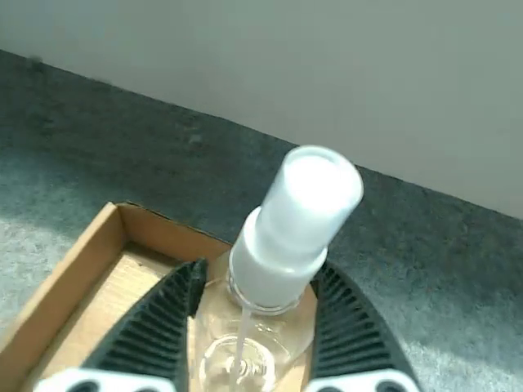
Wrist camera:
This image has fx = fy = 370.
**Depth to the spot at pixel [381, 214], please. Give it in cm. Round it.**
Approximately 31 cm

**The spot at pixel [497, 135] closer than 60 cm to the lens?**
Yes

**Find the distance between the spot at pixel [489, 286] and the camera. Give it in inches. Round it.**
Approximately 11 in

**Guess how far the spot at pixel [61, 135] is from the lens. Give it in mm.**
Approximately 286 mm

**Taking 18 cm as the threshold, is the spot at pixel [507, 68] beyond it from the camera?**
Yes

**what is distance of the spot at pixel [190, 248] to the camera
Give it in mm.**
Approximately 238 mm

